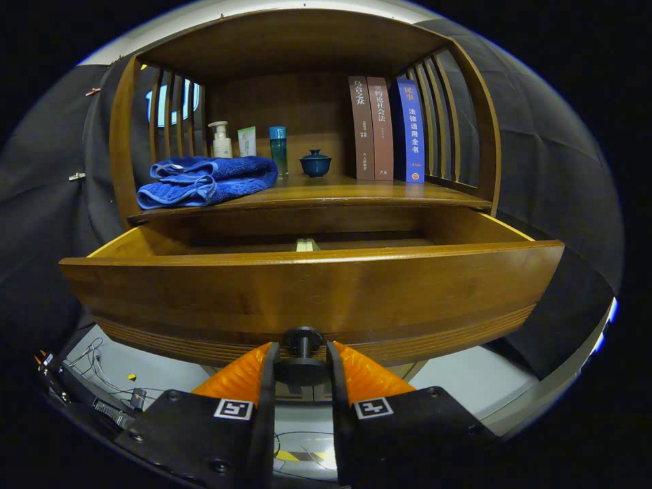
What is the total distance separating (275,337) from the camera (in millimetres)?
145

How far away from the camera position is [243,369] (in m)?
0.09

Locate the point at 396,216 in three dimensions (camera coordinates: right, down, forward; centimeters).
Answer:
(13.5, -6.0, 40.4)

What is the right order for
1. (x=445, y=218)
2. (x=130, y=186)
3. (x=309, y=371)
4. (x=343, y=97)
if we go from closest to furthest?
(x=309, y=371)
(x=130, y=186)
(x=445, y=218)
(x=343, y=97)

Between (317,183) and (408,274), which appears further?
(317,183)

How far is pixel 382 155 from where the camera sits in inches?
15.73

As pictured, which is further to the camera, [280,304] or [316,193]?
[316,193]

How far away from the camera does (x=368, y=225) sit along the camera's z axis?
1.339 feet

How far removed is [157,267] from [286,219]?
28.6 cm

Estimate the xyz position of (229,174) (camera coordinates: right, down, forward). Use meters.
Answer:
(-0.129, -0.112, 0.270)

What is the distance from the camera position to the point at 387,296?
0.450 ft

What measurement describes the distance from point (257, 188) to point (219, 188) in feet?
0.27

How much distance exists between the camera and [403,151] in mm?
386

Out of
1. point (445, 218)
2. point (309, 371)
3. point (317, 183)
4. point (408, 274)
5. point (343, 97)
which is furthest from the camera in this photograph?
point (343, 97)

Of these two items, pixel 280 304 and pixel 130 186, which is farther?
pixel 130 186

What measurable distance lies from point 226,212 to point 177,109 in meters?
0.36

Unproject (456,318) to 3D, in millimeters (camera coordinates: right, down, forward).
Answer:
(110, 68, 152)

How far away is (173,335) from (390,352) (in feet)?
0.60

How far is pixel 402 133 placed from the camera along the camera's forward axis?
0.37 meters

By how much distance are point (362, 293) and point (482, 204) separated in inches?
10.10

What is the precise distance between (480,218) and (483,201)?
34mm

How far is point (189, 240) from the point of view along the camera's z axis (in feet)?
1.20

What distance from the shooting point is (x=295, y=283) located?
0.422 ft
